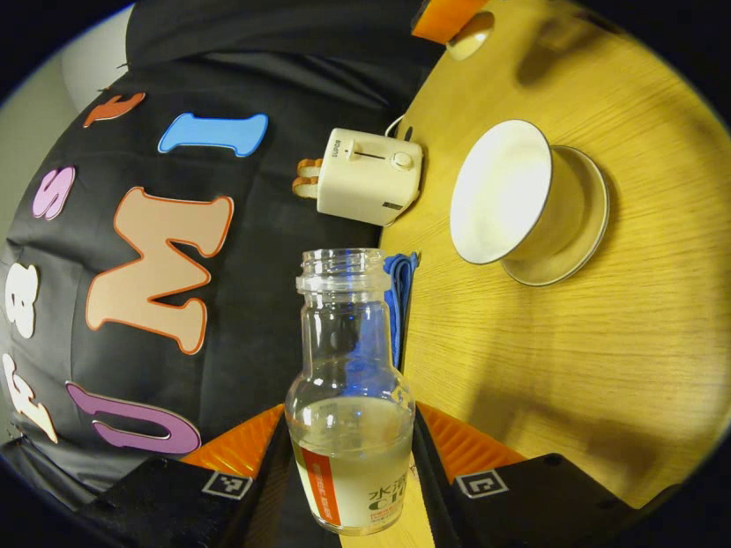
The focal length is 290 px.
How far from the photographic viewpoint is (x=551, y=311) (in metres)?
0.144

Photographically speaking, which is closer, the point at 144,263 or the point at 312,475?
the point at 312,475

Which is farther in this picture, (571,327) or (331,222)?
(331,222)

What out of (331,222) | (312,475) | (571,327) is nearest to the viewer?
(312,475)

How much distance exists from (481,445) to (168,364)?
588 mm

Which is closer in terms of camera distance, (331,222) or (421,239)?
(421,239)

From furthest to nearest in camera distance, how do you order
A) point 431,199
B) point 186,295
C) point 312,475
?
point 186,295, point 431,199, point 312,475

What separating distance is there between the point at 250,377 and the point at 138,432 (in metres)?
0.353

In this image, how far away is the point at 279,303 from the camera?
53.7cm

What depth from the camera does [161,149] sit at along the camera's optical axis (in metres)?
0.501

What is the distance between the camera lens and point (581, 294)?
123 millimetres

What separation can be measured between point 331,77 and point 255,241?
1.772ft

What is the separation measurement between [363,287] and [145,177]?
0.702 meters

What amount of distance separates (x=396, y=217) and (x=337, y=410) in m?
0.474

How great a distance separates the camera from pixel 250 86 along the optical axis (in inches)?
22.34

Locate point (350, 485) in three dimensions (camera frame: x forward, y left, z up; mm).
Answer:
(86, 5, -99)

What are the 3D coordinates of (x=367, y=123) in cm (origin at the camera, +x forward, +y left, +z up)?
(63.5, -0.9, 44.2)

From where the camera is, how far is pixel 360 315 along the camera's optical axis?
4.00 inches

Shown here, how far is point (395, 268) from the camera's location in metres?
0.379

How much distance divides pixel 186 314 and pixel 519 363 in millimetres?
553

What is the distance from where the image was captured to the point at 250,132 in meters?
0.561

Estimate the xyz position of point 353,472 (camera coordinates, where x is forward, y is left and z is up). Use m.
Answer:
(0.086, 0.004, -0.089)

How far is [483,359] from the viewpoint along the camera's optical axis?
200 millimetres
